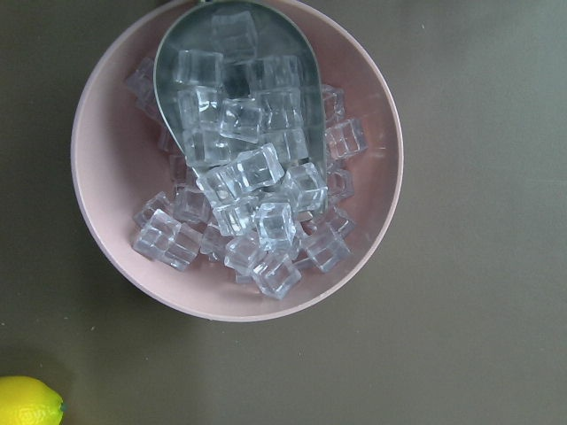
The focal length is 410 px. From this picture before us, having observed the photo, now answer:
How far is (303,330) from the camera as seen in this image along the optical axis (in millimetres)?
360

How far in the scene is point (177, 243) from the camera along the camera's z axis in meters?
0.28

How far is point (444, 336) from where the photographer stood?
369 millimetres

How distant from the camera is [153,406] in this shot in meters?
0.36

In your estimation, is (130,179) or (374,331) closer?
(130,179)

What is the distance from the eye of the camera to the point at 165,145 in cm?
31.7

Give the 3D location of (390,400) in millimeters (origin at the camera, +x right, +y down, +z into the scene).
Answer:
(96, 172, 371)

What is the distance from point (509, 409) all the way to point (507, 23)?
348mm

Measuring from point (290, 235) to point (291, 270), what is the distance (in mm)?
30

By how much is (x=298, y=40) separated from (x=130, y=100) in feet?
0.40

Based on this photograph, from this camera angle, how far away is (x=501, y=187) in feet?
1.19

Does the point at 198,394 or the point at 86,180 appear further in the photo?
the point at 198,394

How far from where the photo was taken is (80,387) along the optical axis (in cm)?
35.0

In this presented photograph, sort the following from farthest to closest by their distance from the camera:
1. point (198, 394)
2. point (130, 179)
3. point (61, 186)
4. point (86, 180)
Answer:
1. point (198, 394)
2. point (61, 186)
3. point (130, 179)
4. point (86, 180)

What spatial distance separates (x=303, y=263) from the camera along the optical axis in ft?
0.95

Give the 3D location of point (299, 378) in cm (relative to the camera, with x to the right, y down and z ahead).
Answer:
(1.4, 14.8, 36.3)

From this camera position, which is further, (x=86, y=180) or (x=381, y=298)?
(x=381, y=298)

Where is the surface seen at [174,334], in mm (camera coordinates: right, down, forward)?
(-94, 106, 352)

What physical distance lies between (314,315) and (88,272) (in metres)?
0.20

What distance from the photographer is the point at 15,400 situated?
12.00 inches

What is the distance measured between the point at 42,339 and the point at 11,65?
0.23 m

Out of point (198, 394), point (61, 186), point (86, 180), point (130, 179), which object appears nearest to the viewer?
point (86, 180)

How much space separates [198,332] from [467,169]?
27.4 centimetres
